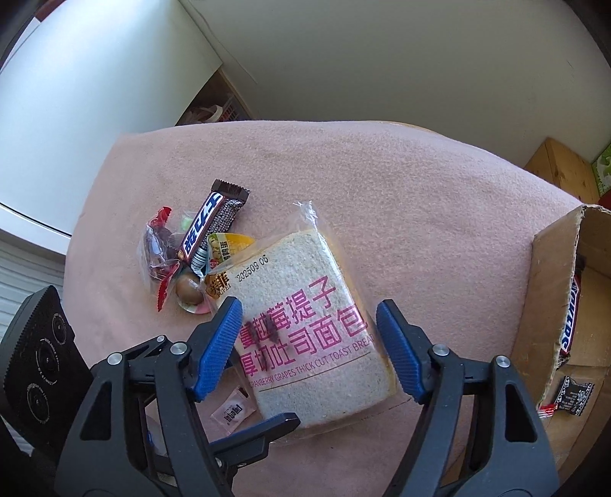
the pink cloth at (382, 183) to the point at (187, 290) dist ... 0.160 m
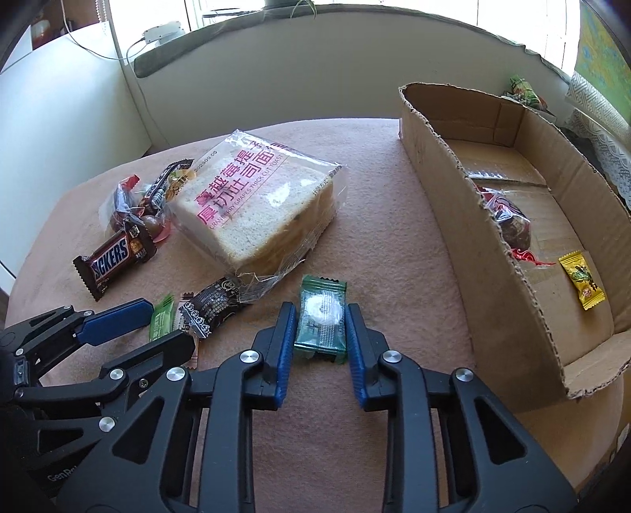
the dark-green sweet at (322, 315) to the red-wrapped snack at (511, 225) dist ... 0.110 m
